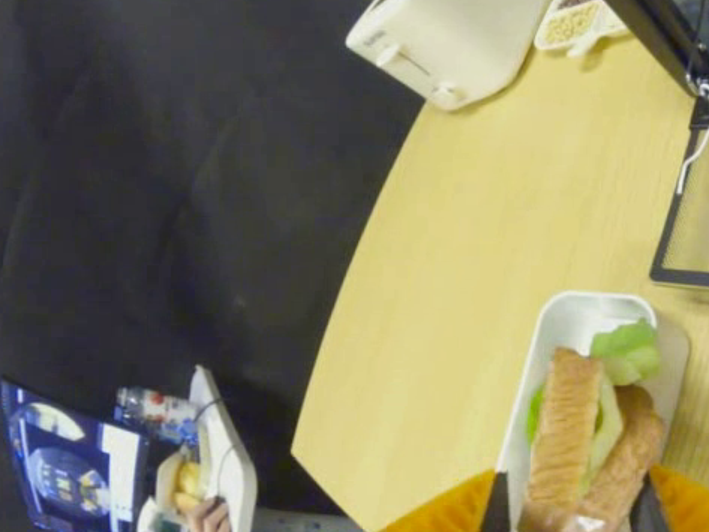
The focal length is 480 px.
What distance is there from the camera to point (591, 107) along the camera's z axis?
339 millimetres

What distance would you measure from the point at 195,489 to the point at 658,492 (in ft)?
2.767

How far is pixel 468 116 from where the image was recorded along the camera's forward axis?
503 millimetres

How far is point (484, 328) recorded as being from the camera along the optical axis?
1.134 ft

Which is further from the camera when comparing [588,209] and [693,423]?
[588,209]

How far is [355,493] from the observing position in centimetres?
43.1

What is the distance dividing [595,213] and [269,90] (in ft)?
2.198

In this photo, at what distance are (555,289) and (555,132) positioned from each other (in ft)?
0.542

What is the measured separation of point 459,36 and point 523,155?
0.465 ft

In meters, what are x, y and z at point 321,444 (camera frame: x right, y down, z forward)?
(-0.053, 0.223, 0.517)

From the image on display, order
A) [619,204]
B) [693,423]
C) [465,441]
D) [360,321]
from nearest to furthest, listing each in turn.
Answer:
[693,423]
[619,204]
[465,441]
[360,321]

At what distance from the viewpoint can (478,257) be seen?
382 mm

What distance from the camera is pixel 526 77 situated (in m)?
0.441

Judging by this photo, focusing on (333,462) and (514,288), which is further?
(333,462)

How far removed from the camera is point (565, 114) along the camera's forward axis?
36.3 cm

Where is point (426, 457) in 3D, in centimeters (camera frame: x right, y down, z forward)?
(4.7, 17.5, 35.9)

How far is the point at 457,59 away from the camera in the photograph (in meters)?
0.401

